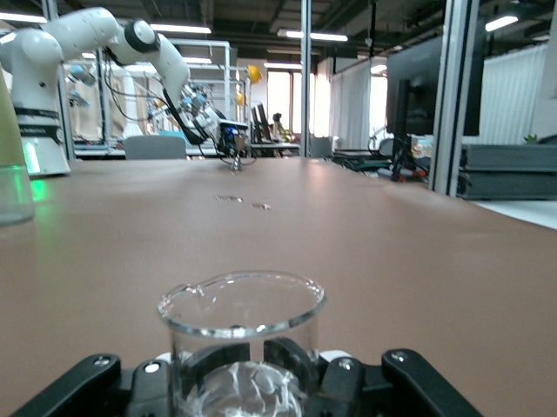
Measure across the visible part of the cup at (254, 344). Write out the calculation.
Actual size: about 5.1 cm
Edge pixels: (171, 344), (316, 344)
Apparent size = 316 - 171 = 145 px
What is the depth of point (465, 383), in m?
0.185
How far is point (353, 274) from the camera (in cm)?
32.8
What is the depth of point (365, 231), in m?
0.469
